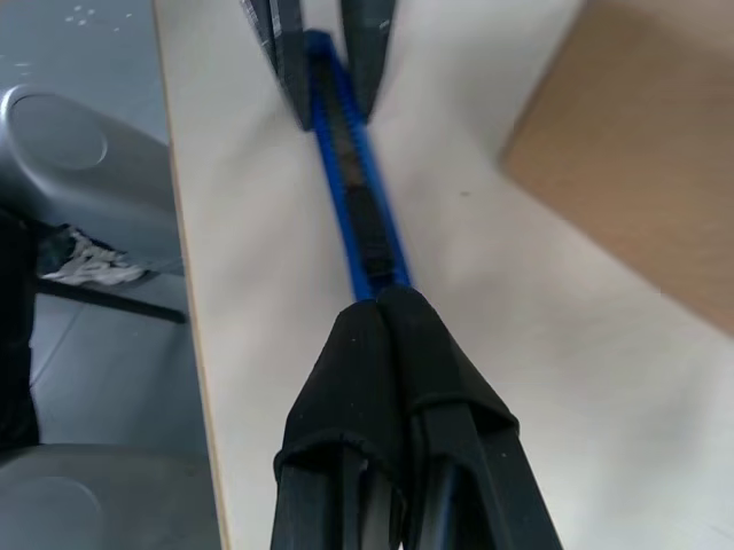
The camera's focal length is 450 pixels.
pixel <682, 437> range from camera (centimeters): 11.9
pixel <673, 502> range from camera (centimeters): 11.3
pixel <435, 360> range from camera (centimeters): 6.6
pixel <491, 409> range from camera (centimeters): 6.1
